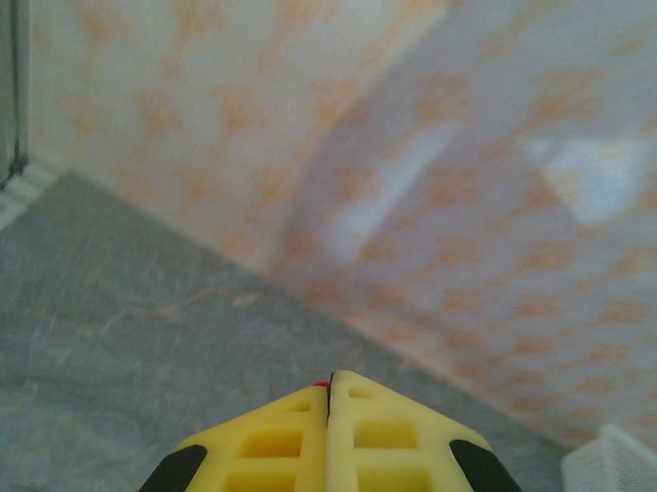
Which is at less depth: pixel x=174, y=286 or pixel x=496, y=179?
A) pixel x=496, y=179
B) pixel x=174, y=286

A) pixel x=496, y=179

Which of the two, pixel x=69, y=115 or pixel x=620, y=173, is further from the camera?
A) pixel x=620, y=173
B) pixel x=69, y=115

B) pixel x=69, y=115

Could you work out the distance between pixel x=69, y=115 and pixel x=168, y=297?
A) 9.1 inches
B) 14.3 inches

A) 9.1 inches

At what distance from the camera does pixel x=168, y=297 appear?
A) 9.4 inches
B) 19.2 inches

B) 19.2 inches

Length of the straight line joining pixel x=620, y=173 and pixel x=496, y=179?
A) 14.7 inches
B) 7.7 inches
C) 4.1 inches

C) 4.1 inches

